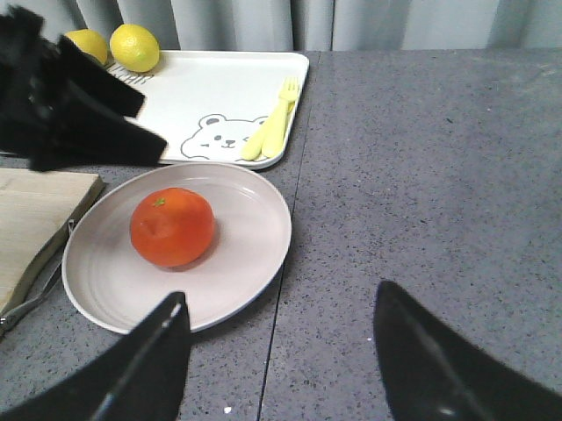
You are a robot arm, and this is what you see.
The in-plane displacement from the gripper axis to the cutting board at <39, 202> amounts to 0.247 metres to the left and 0.087 metres down.
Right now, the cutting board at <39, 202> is 0.416 metres from the gripper tips.
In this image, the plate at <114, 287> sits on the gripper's left.
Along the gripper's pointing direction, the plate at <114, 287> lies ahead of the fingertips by 0.221 metres.
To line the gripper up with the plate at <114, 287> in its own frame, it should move 0.141 metres to the left and 0.126 metres down.
